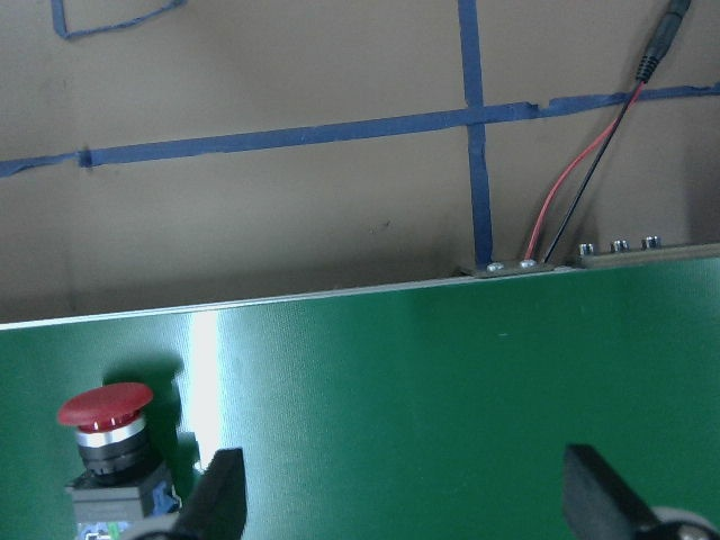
Operator: Estimate, in the real 3D scene, the distance from the spot at column 405, row 61 to the spot at column 554, row 135. Give it in inches.
Robot: around 3.7 inches
Operator: How much deeper does the spot at column 394, row 60 sit in the image than the spot at column 467, row 424 (inches)?
Robot: around 2.4 inches
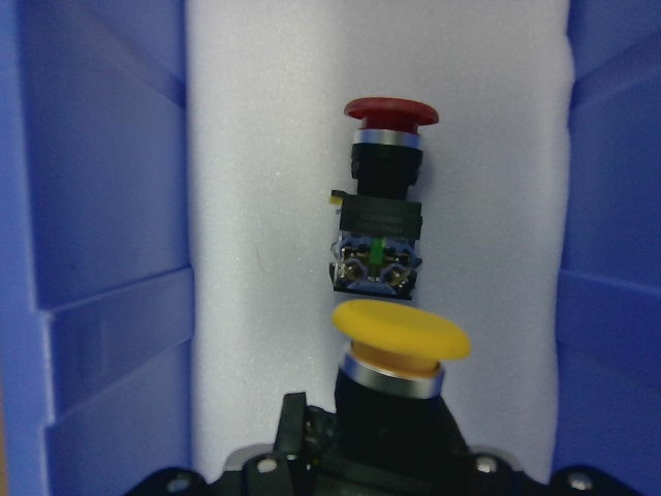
Operator: Estimate, in the real 3D scene, the distance from the spot at column 592, row 361 to the spot at column 103, row 100. Give it in inches.
Robot: around 8.2 inches
Operator: How much deeper does the spot at column 266, row 133 sit in the image than the spot at column 103, row 100 (inches)?
Robot: around 2.8 inches
